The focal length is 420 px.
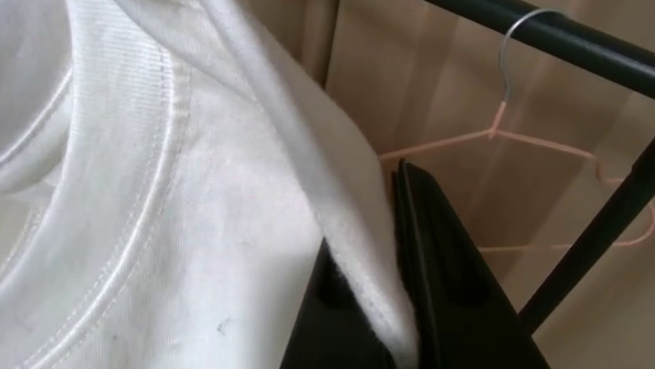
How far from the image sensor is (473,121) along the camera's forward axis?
21.63 inches

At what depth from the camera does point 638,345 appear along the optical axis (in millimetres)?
518

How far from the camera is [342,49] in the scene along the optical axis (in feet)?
2.031

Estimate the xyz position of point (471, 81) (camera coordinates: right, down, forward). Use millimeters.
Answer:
(184, -132, 521)

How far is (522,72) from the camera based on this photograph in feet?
1.579

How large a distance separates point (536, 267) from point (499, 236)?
68 millimetres

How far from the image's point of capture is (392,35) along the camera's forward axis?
57.2 centimetres

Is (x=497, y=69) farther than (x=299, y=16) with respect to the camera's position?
No

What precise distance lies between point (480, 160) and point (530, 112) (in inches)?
4.19

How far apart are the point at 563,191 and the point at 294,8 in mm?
473

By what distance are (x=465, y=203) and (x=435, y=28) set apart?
266mm

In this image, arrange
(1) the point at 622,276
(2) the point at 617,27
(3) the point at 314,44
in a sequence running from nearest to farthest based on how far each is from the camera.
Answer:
(2) the point at 617,27, (1) the point at 622,276, (3) the point at 314,44

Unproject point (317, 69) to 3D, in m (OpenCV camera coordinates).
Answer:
(-0.016, -0.184, 0.670)

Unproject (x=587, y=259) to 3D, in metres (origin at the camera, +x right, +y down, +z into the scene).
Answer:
(0.178, 0.051, 0.269)

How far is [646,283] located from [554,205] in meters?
0.147

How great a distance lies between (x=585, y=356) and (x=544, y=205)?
0.851 ft

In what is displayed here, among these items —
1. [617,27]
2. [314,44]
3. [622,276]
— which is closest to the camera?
[617,27]

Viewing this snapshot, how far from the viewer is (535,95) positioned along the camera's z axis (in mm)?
482

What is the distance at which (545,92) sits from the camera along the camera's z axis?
1.550 feet

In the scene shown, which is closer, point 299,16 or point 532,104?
point 532,104

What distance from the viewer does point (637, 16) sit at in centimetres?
37.8

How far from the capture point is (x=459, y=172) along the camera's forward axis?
0.610 m

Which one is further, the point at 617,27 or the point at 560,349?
the point at 560,349
